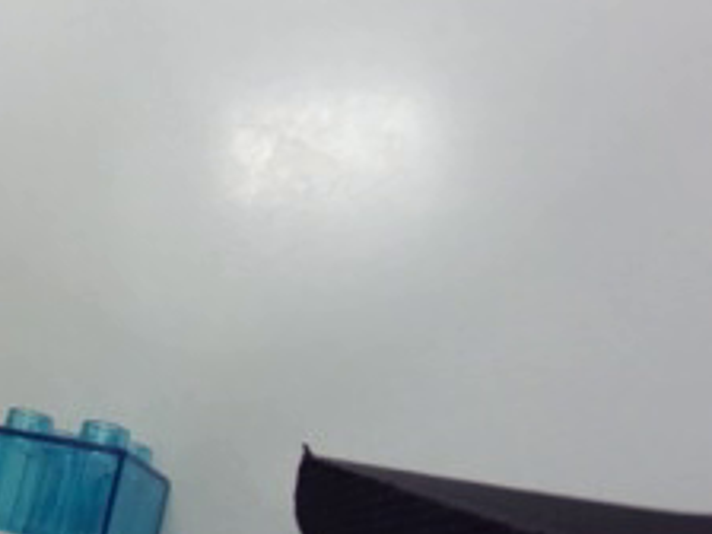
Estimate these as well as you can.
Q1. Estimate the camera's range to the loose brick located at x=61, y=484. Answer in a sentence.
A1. The estimated depth of the loose brick located at x=61, y=484 from the camera is 0.113 m.

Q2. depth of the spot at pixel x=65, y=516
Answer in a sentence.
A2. The z-distance from the camera to the spot at pixel x=65, y=516 is 0.111 m.

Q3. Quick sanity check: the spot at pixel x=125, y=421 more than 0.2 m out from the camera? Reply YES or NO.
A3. NO

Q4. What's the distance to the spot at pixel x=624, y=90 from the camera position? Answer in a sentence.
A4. The camera depth at the spot at pixel x=624, y=90 is 0.182 m.

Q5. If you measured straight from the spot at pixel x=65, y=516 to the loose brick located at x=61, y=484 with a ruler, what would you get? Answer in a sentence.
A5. The direct distance between the spot at pixel x=65, y=516 and the loose brick located at x=61, y=484 works out to 0.006 m.

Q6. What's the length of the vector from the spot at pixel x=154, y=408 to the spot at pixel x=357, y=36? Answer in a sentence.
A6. The straight-line distance between the spot at pixel x=154, y=408 and the spot at pixel x=357, y=36 is 0.112 m.

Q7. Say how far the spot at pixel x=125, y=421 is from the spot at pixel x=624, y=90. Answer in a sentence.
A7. In the real scene, the spot at pixel x=125, y=421 and the spot at pixel x=624, y=90 are separated by 0.151 m, point to point.

